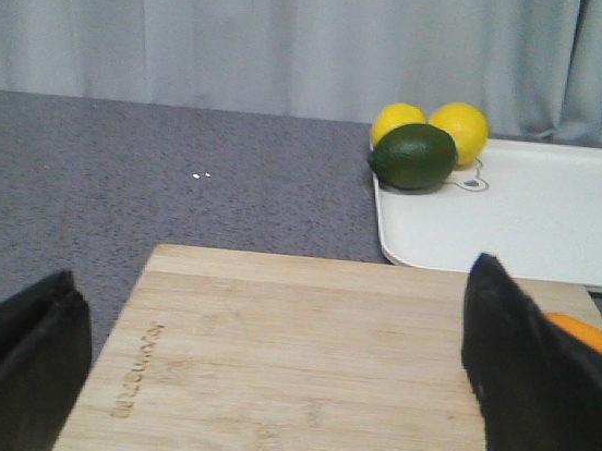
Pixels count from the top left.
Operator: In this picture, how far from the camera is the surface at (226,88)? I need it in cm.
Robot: Looks like 68.7 centimetres.
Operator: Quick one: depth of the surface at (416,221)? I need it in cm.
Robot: That's 50.2 centimetres.
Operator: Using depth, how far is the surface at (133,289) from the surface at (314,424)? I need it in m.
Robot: It comes to 0.160 metres.
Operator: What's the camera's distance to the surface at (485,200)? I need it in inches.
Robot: 21.5 inches.
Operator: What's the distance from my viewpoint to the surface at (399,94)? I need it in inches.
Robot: 26.7 inches.
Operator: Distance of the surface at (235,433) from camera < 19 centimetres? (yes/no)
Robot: No
